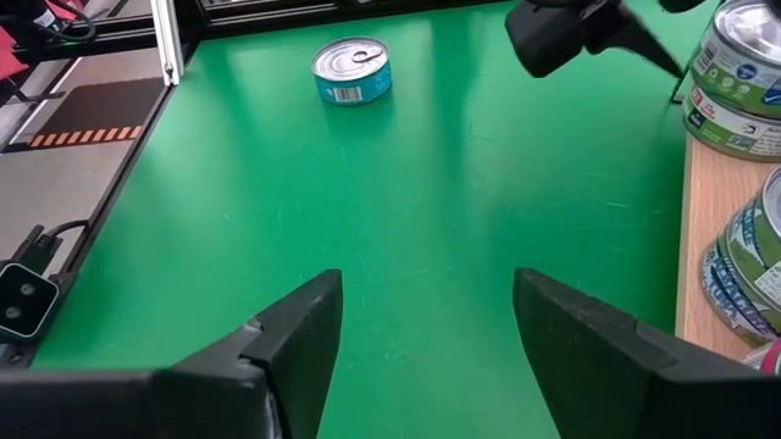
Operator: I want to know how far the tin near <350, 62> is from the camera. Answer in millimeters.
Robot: approximately 414 mm
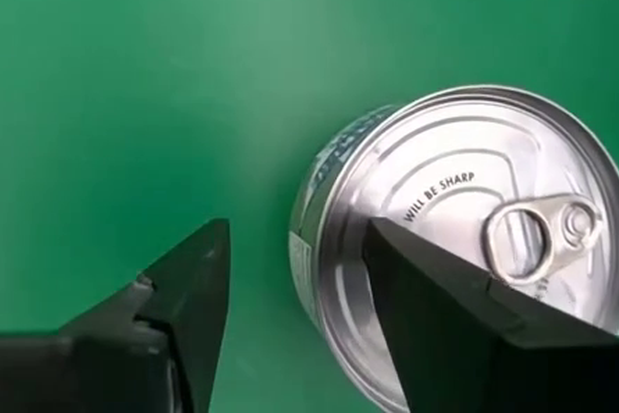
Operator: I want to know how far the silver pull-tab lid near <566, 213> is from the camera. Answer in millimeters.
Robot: approximately 113 mm
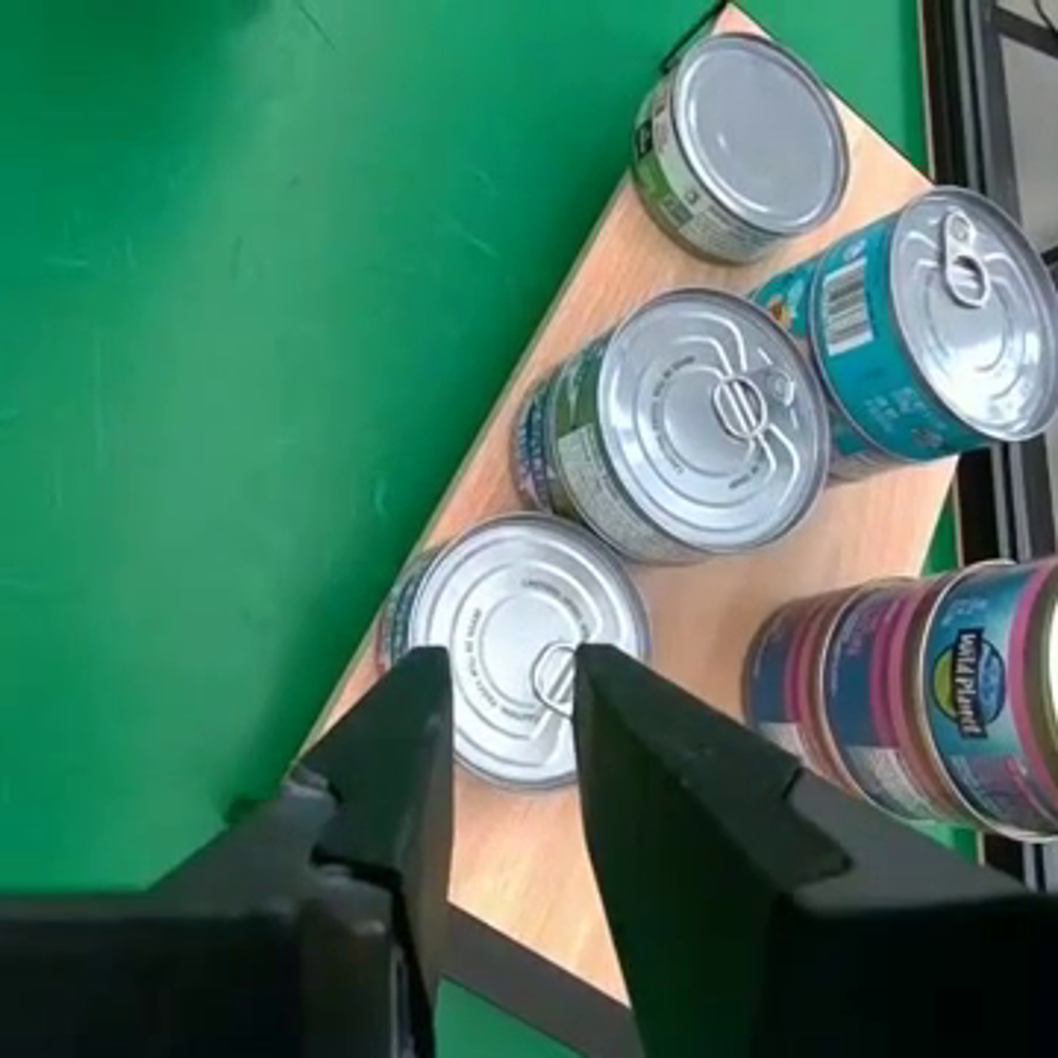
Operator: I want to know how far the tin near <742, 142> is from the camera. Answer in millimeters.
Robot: approximately 364 mm
